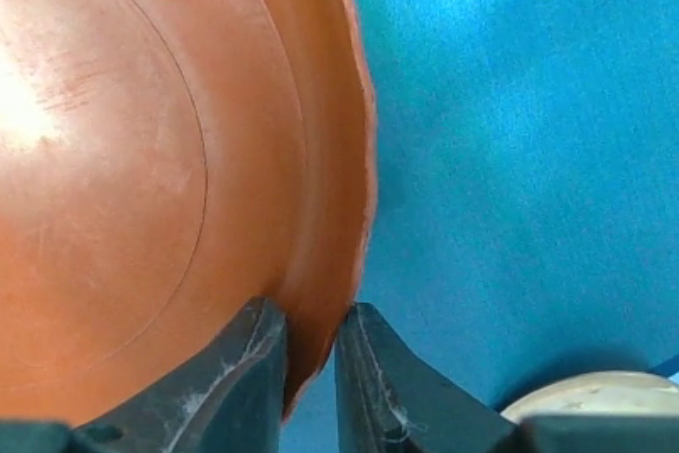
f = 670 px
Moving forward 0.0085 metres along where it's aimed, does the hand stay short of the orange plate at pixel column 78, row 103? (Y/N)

Y

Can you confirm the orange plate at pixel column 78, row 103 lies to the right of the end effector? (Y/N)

N

